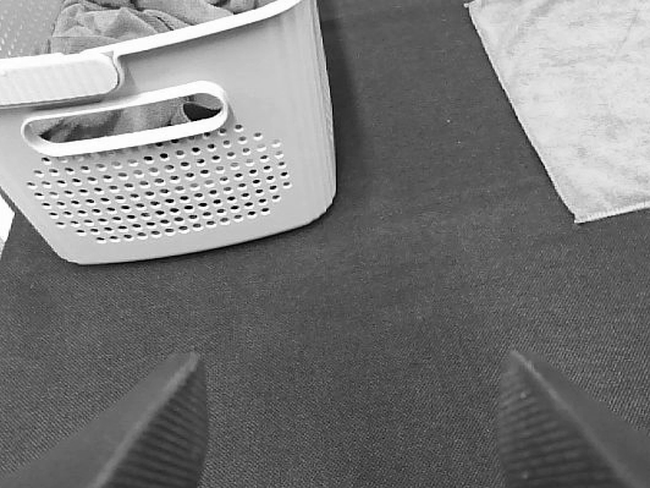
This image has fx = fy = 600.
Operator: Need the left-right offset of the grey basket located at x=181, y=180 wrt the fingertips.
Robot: Left 11.0 cm
